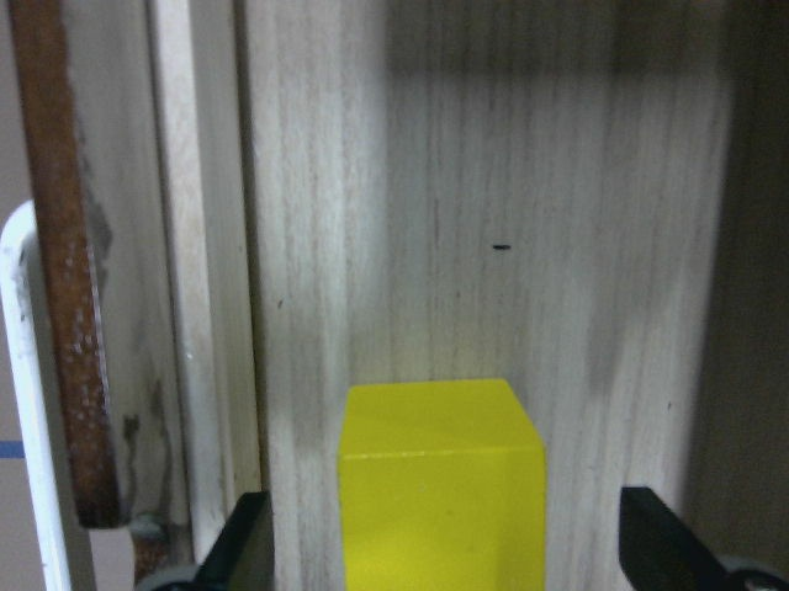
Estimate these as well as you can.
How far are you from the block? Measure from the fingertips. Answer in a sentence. I estimate 2.9 cm.
